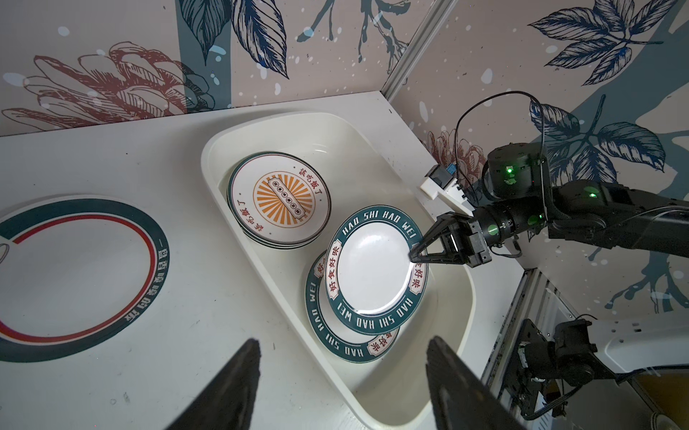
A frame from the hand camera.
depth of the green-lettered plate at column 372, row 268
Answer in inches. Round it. It's roughly 15 in from the lens.
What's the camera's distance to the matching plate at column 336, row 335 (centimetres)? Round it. Depth: 37 cm.
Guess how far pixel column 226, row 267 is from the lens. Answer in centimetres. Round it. 36 cm or so.
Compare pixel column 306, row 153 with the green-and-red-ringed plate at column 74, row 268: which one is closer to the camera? The green-and-red-ringed plate at column 74, row 268 is closer to the camera.
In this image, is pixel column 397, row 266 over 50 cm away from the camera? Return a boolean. false
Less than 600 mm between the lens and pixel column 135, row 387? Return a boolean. true
